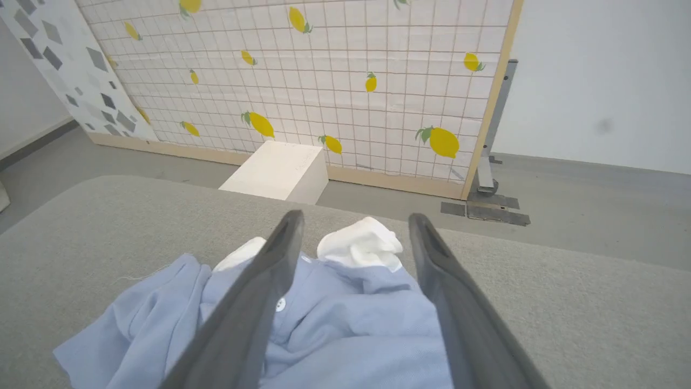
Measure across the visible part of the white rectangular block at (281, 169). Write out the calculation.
Physical size ≈ 28.5 cm
Edge pixels: (243, 163), (328, 177)
Size in pixels = √((328 − 243)² + (177 − 163)²) = 86 px
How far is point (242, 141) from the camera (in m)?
0.99
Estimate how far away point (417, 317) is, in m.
0.20
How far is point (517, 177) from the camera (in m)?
0.91
